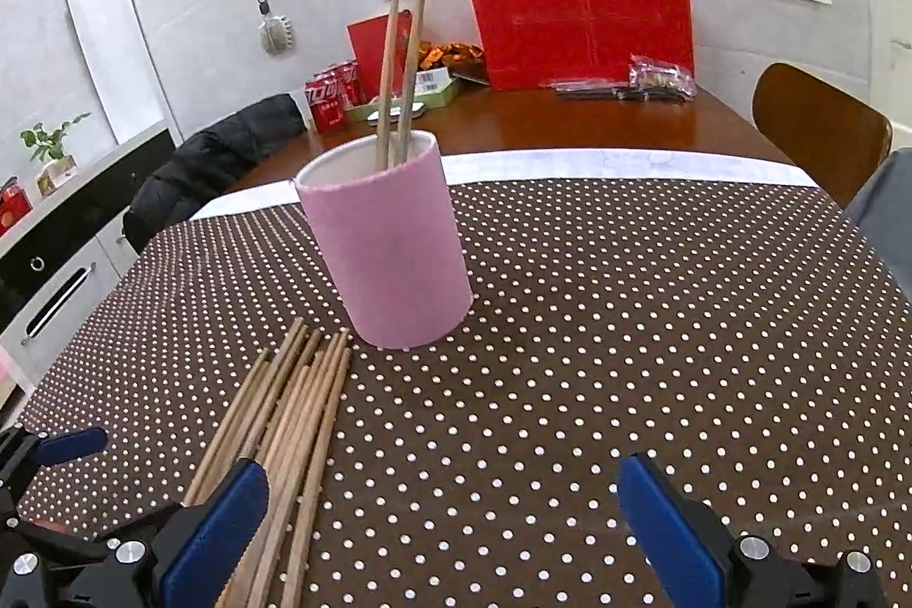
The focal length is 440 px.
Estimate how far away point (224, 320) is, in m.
0.333
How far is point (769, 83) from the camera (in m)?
0.556
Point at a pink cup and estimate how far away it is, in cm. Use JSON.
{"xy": [387, 248], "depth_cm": 21.8}
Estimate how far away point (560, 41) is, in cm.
64.0
